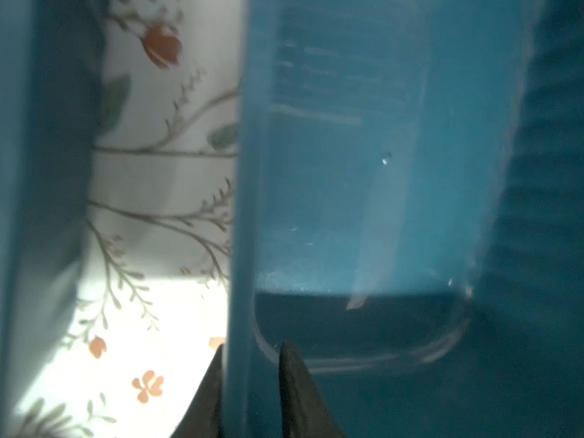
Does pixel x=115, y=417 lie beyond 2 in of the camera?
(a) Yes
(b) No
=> a
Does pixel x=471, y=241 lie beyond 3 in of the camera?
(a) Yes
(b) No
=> a
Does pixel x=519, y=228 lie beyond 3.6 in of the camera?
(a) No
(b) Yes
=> b
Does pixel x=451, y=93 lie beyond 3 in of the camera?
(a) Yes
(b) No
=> a
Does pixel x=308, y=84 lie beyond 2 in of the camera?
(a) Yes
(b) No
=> a
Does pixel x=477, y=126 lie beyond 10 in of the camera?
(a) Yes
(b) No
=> b
